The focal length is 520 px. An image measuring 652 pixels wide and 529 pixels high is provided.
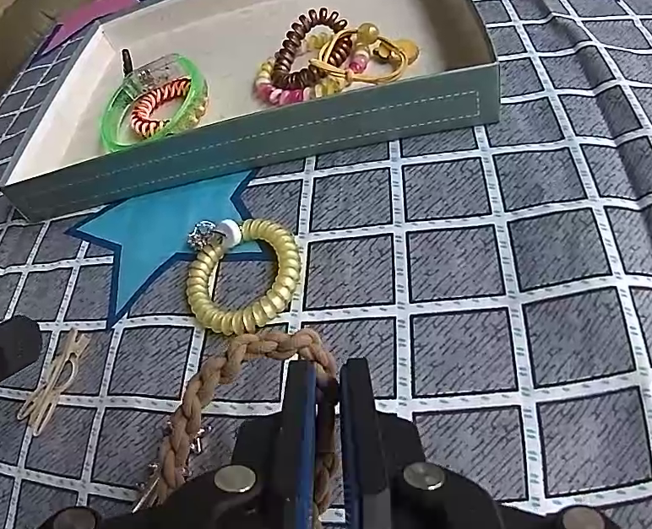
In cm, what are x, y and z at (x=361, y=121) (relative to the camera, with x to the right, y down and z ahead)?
(1.7, -6.8, 24.2)

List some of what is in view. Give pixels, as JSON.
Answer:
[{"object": "yellow spiral coil bracelet", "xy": [244, 286]}, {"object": "tan braided cord bracelet", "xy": [235, 371]}]

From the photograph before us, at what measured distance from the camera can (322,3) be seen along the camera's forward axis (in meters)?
0.360

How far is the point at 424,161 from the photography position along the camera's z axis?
0.239 meters

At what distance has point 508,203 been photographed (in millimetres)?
214

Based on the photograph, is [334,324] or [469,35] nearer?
[334,324]

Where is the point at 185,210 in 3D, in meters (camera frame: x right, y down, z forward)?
(-0.073, -0.028, 0.263)

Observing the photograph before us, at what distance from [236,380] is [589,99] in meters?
0.222

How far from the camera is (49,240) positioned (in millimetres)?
283

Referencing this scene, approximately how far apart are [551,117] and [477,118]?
0.039 meters

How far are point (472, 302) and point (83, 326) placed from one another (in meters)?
0.183

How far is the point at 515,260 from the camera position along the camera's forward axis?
19.9 centimetres

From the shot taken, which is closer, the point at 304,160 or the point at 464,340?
the point at 464,340

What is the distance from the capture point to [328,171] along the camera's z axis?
252 mm

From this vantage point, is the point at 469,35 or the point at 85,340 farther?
the point at 469,35

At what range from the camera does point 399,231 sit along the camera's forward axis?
0.221m

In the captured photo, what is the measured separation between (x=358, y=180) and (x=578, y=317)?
0.120 metres

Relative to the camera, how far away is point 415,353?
0.188m
